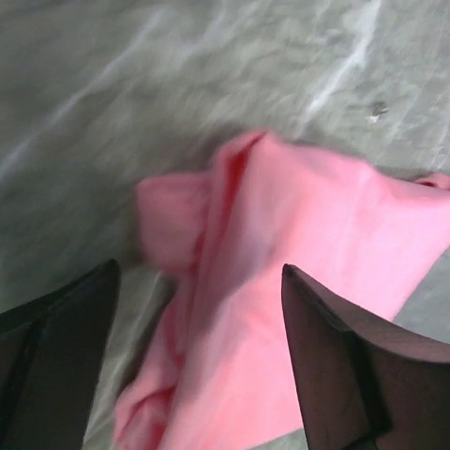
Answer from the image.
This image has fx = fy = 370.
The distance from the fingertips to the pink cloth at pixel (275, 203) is 2 inches.
